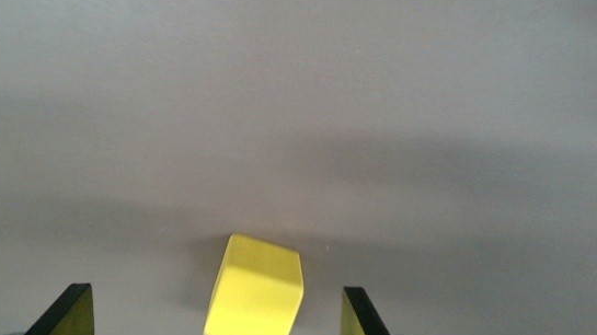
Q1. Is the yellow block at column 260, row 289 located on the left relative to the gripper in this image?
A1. no

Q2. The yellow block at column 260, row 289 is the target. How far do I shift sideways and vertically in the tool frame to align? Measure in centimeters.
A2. right by 1.8 cm, then down by 3.6 cm

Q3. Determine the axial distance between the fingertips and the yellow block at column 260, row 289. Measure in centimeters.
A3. 8.0 cm

